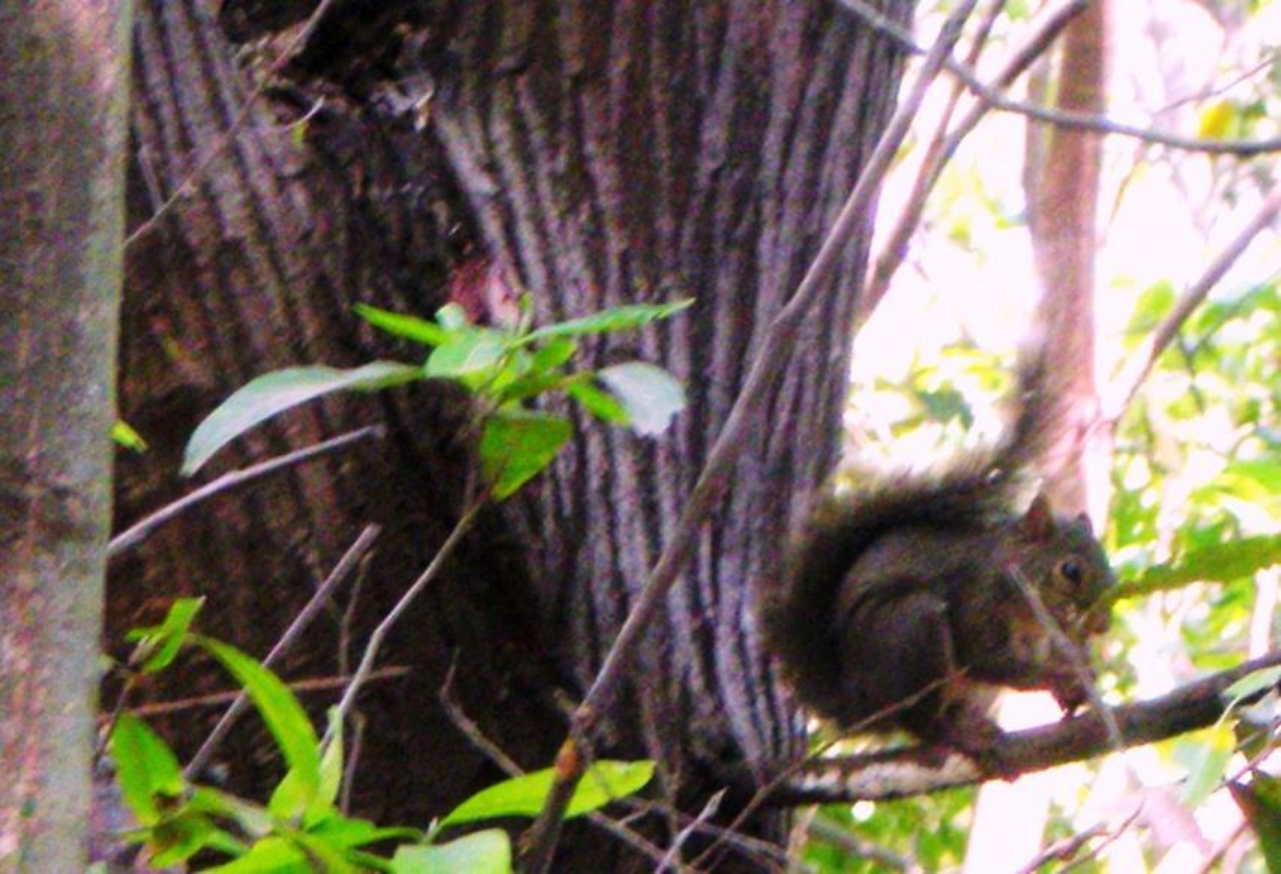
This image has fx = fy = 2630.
**Question:** Tell me the distance from the camera to point 260,269. No need to be exact.
**Answer:** 1.2 m

**Question:** Which is nearest the camera out of the small green leaflet near 281,400 and the bare branch near 1014,751?
**Answer:** the small green leaflet

**Question:** Measure the bare branch near 1014,751 to the small green leaflet near 281,400, straight line. No need to be exact.
**Answer:** 0.5 m

**Question:** How far does the leafy foliage near 484,377 lie from the point of view of this shot? No need to be exact.
**Answer:** 1.0 m

**Question:** I need the actual distance from the leafy foliage near 484,377 to point 260,269, not the on-screen one. No need to be exact.
**Answer:** 0.3 m

**Question:** Could you estimate how far point 667,86 is from the camera? No need to be exact.
**Answer:** 1.4 m

**Question:** How far is point 197,349 from me, looking through this camera? No need to be exact.
**Answer:** 1.2 m

